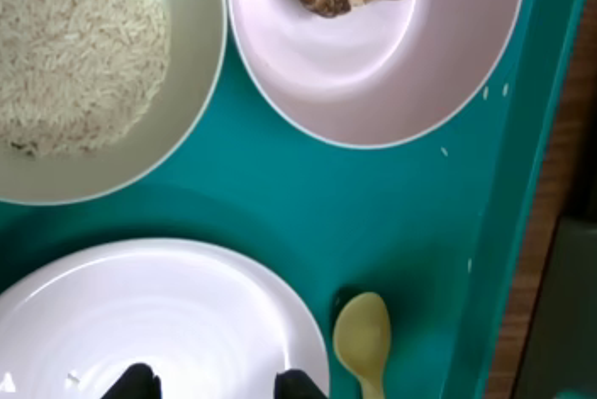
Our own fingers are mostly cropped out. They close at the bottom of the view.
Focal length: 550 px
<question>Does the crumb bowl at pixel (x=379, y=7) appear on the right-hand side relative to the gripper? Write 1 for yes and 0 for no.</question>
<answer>1</answer>
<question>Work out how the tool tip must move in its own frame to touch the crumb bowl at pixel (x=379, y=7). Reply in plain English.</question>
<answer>The TCP reaches the crumb bowl at pixel (x=379, y=7) after a tool-frame translation of 7.1 centimetres right, 4.1 centimetres up and 18.4 centimetres forward.</answer>
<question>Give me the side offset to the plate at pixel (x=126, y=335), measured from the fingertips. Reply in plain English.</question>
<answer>The left-right offset of the plate at pixel (x=126, y=335) with respect to the end effector is 4.3 centimetres left.</answer>
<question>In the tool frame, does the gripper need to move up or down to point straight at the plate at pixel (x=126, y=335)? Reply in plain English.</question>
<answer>To aim directly at the plate at pixel (x=126, y=335), the end effector must shift, in its own frame, down.</answer>
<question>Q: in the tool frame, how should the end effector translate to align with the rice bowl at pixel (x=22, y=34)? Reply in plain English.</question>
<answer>The lateral and vertical move bringing the gripper in line with the rice bowl at pixel (x=22, y=34) is 6.9 centimetres left and 3.8 centimetres up.</answer>
